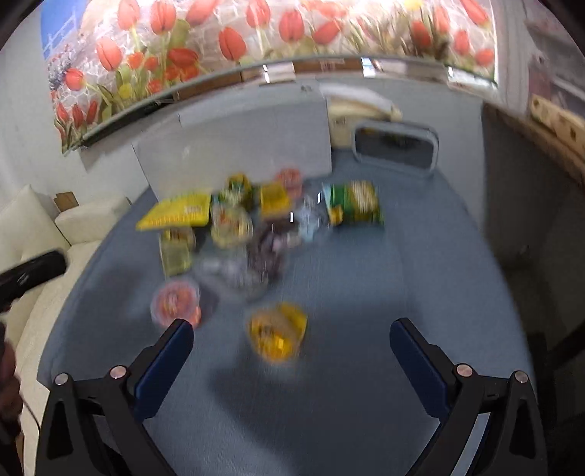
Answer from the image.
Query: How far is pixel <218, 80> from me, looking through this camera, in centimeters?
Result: 54.0
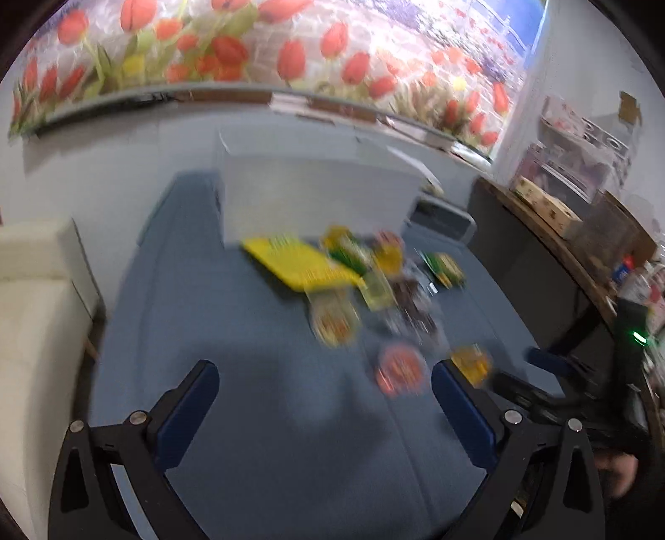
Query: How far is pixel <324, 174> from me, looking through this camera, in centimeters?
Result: 28.6
